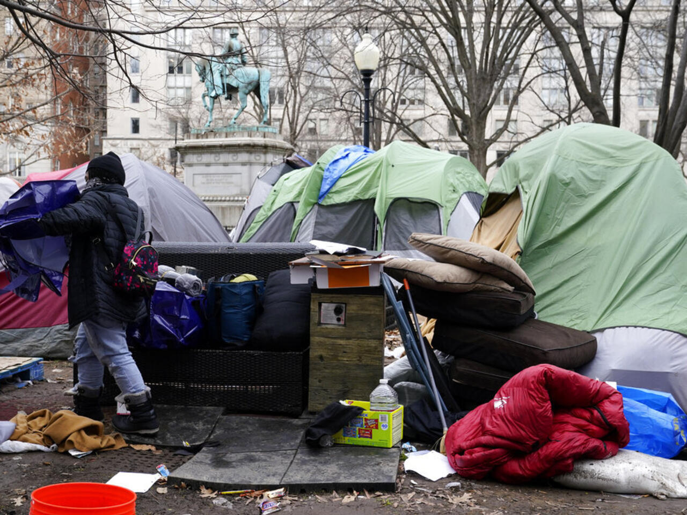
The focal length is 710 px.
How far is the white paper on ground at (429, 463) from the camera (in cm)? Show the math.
Edge pixels: (406, 455), (454, 473)
Real span ≈ 32.5 cm
Apparent span = √((454 - 406)² + (473 - 455)²) = 51 px
Depth = focal length · real span / apparent span = 710 · 32.5 / 51 = 452.5 cm
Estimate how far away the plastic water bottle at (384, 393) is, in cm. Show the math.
Edge pixels: (384, 378), (384, 411)
Real span ≈ 22.3 cm
Apparent span = 411 - 378 = 33 px
Depth = focal length · real span / apparent span = 710 · 22.3 / 33 = 479.8 cm
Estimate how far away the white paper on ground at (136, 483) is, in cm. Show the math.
Edge pixels: (107, 481), (154, 483)
Real span ≈ 28.6 cm
Apparent span = √((154 - 107)² + (483 - 481)²) = 47 px
Depth = focal length · real span / apparent span = 710 · 28.6 / 47 = 432.0 cm
